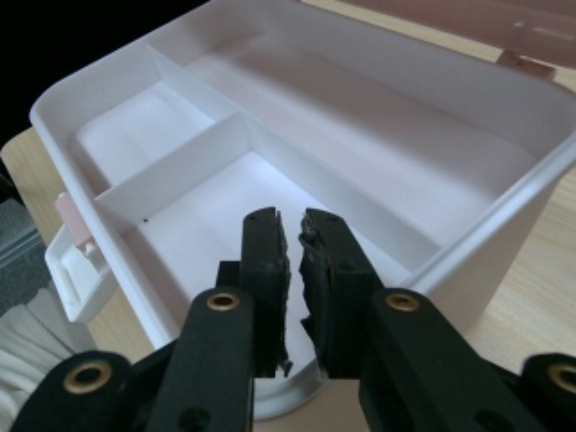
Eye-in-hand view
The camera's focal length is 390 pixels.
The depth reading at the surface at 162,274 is 15.5 centimetres.
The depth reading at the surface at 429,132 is 17.7 centimetres.
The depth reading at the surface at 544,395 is 5.5 centimetres.
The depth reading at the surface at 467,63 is 16.4 centimetres.
